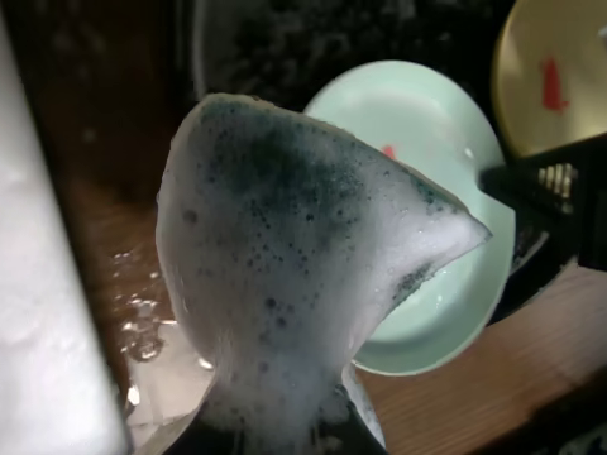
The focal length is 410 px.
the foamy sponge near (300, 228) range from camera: 8.3 cm.
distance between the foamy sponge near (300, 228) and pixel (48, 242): 16.2 cm.
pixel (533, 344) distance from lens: 35.7 cm.
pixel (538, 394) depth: 36.7 cm.
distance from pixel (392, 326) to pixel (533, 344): 16.2 cm.
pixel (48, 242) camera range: 18.9 cm.
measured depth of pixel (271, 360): 7.9 cm.
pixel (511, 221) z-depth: 29.8 cm.
